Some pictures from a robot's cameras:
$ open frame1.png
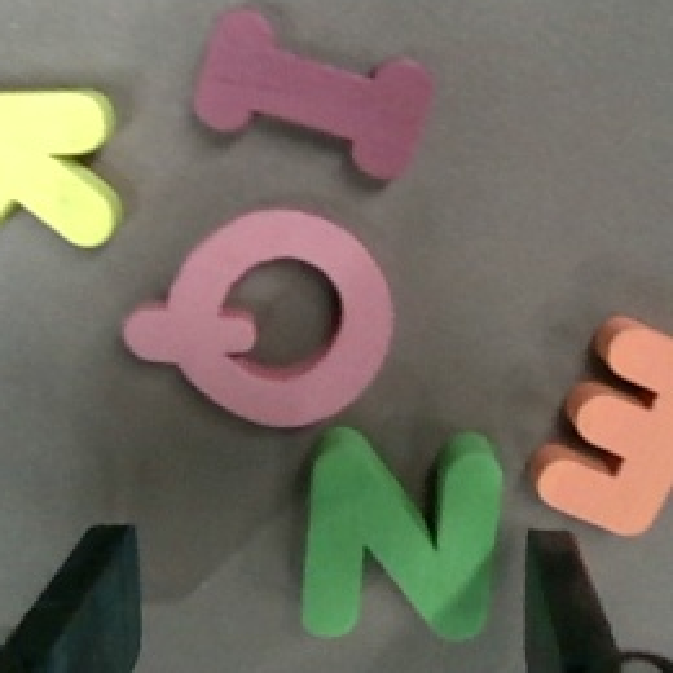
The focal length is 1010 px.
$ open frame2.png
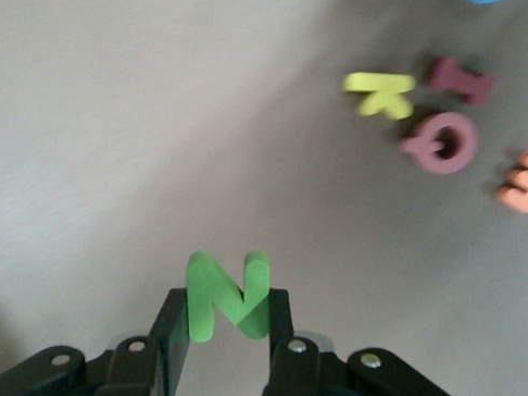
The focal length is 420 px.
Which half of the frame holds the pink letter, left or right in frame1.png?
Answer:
left
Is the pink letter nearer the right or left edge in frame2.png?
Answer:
right
